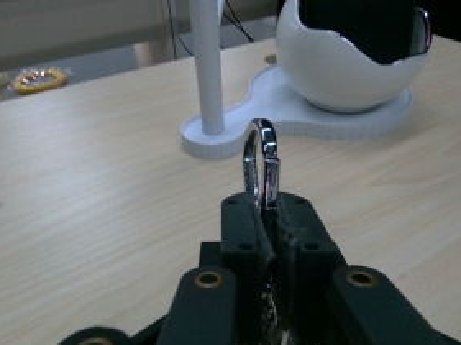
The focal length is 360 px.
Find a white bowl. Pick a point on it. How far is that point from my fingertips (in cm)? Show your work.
Where the fingertips would meet: at (265, 220), depth: about 11.4 cm
White bowl: at (340, 79), depth: about 29.0 cm
Forward = object depth - fingertip depth = 29.0 - 11.4 = 17.6 cm
Right of the fingertips: about 7.7 cm
Down from the fingertips: about -10.4 cm
Straight-line distance = sqrt(forward^2 + right^2 + down^2) = sqrt(17.6^2 + 7.7^2 + (-10.4)^2) = 21.8 cm
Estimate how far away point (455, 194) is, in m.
0.265
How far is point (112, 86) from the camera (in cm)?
43.2
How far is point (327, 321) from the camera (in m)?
0.080
